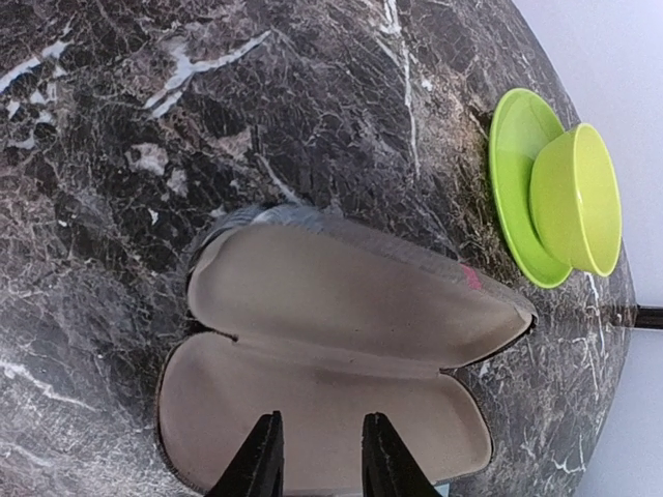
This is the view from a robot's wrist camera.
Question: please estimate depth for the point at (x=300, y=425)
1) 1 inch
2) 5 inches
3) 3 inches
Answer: 2

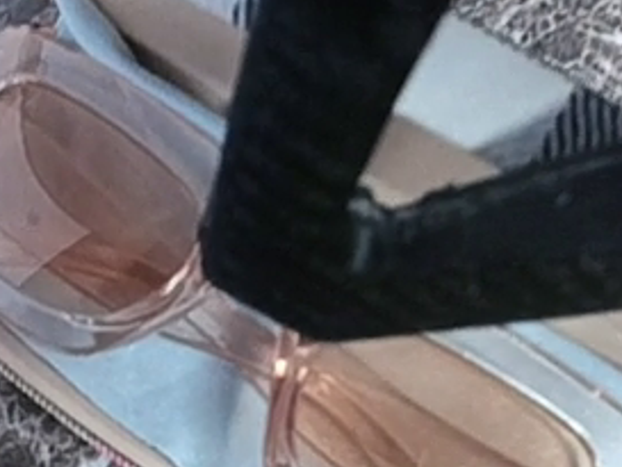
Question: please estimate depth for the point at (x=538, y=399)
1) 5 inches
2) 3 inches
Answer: 1

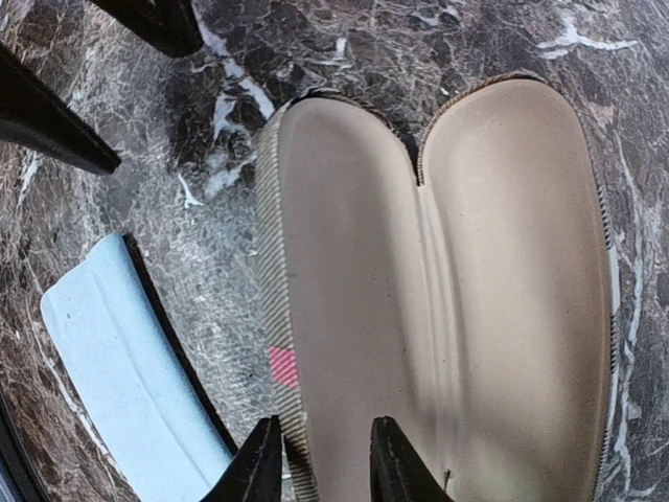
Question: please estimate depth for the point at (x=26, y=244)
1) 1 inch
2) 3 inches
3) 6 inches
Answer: 3

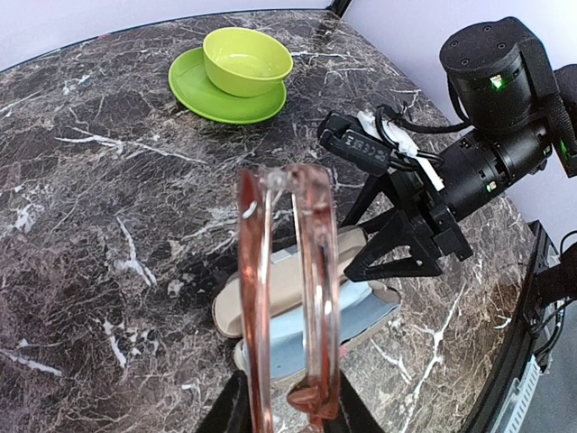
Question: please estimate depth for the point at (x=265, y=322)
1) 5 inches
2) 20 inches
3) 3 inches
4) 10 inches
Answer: 3

